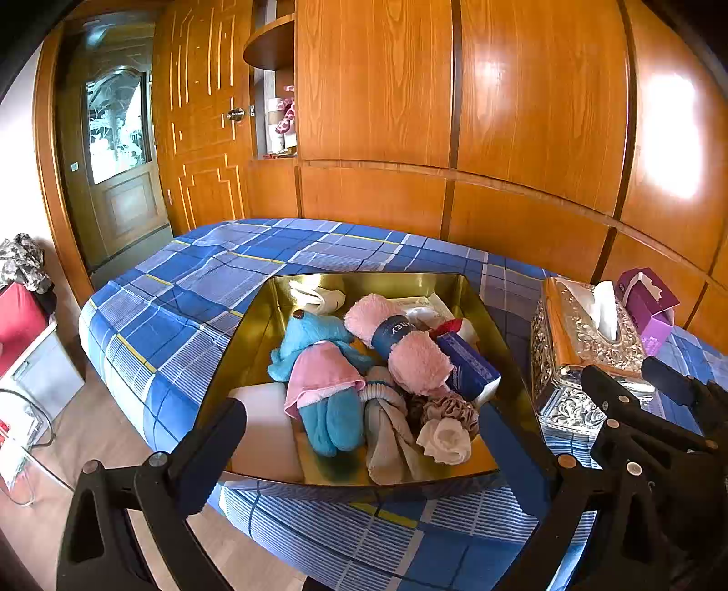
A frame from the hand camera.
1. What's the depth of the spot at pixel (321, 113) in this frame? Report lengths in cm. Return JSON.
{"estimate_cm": 53.7}
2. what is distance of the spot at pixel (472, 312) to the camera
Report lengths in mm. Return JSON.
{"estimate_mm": 340}
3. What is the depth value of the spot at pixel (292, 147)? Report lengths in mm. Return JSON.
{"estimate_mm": 700}
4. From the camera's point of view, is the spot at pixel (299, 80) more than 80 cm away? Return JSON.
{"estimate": false}
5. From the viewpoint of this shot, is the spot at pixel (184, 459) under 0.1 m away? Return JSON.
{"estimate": true}
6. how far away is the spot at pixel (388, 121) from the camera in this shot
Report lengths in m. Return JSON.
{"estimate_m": 0.496}
